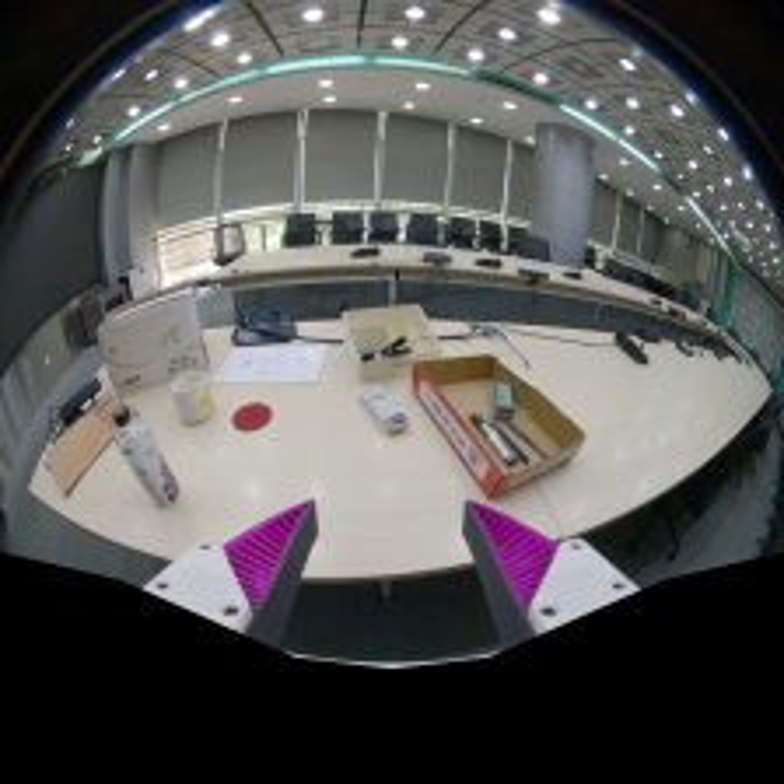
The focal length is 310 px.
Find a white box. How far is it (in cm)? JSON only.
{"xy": [369, 330], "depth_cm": 77.9}
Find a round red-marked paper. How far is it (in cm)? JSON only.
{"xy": [250, 418], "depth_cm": 60.0}
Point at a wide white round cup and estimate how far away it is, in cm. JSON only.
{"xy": [190, 397], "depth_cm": 53.1}
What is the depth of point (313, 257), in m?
2.08
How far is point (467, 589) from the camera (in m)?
1.10
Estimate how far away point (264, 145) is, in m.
3.42
